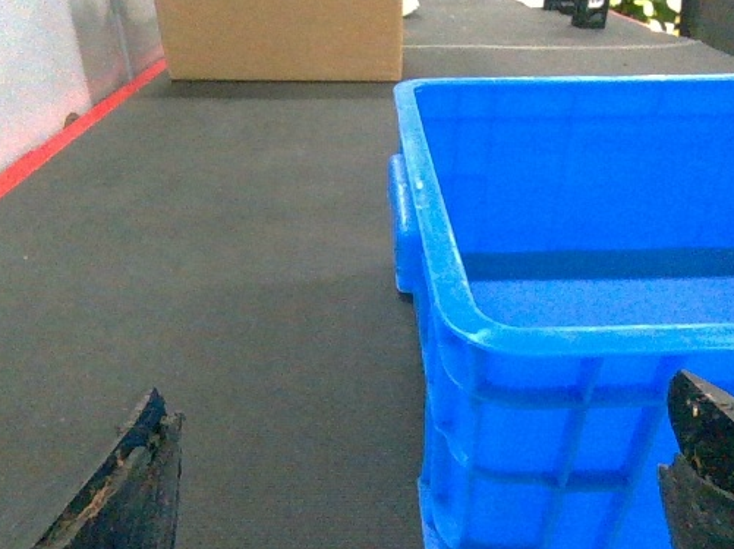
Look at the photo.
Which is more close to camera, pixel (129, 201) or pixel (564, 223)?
It looks like pixel (564, 223) is nearer.
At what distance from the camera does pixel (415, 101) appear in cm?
Its depth is about 42.1 centimeters.
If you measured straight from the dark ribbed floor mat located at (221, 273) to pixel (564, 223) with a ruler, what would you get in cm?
31.5 centimeters
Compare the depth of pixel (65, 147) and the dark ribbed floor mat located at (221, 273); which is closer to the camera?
Closer: the dark ribbed floor mat located at (221, 273)
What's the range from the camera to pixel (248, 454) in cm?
It's roughly 36.5 centimeters from the lens.
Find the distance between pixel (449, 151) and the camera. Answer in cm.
Close to 48.9 centimeters.
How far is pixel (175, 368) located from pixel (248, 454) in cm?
Best guess: 10.7 centimeters.
